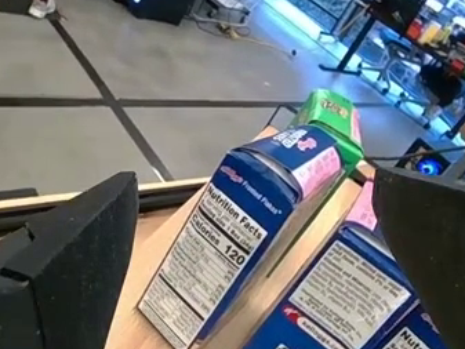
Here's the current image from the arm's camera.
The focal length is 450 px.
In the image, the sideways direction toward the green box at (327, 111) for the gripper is right.
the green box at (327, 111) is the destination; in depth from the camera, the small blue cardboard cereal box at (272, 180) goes farther
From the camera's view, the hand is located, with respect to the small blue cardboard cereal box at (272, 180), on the left.
